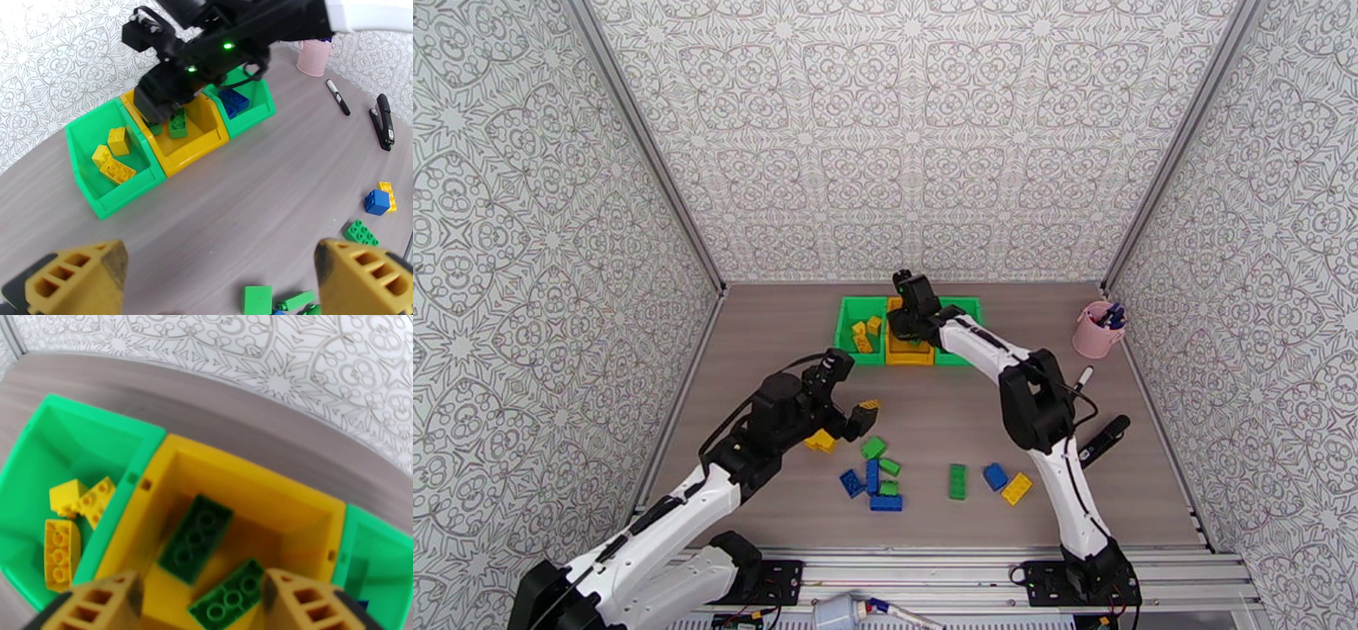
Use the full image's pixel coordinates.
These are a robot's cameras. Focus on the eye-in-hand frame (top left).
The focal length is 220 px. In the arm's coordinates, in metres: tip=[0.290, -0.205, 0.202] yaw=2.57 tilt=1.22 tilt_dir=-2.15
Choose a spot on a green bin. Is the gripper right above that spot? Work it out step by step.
Green bin: at (258, 112)
Going straight down, the gripper lands at: (216, 291)
Gap right in the picture ≈ 0.078 m
Gap up in the picture ≈ 0.289 m
Picture right, in the arm's axes = (cos(yaw), sin(yaw)) = (cos(2.57), sin(2.57)) = (-0.841, 0.541)
Picture up, in the arm's axes = (-sin(yaw), cos(yaw)) = (-0.541, -0.841)
Move = gap right × picture right + gap up × picture up = 0.078 × (-0.841, 0.541) + 0.289 × (-0.541, -0.841) = (-0.222, -0.201) m
Target = tip + move = (0.290, -0.205) + (-0.222, -0.201) = (0.068, -0.406) m
Length of the move = √((-0.222)² + (-0.201)²) = 0.299 m
Lined up (within 0.02 m)? 0.299 ≥ 0.02, so no
